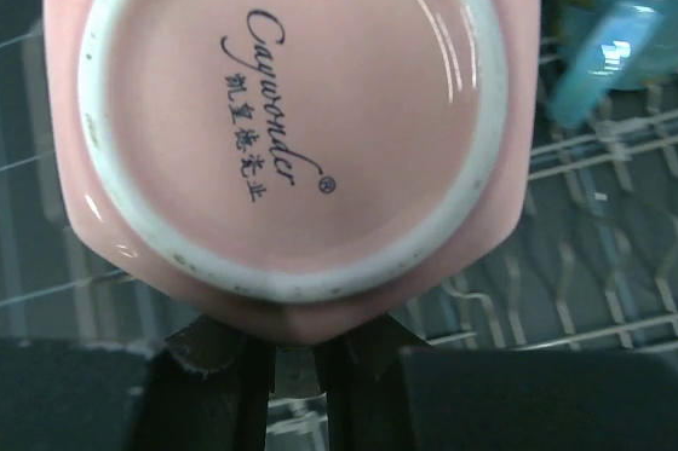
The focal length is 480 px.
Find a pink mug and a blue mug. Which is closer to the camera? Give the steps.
Pink mug: pixel (293, 100), depth ≈ 7.3 cm
Blue mug: pixel (626, 16), depth ≈ 20.0 cm
Comparison: 7.3 < 20.0
Closer: pink mug
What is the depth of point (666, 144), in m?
0.282
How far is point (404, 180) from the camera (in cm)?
7.3
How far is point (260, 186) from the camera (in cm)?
7.4
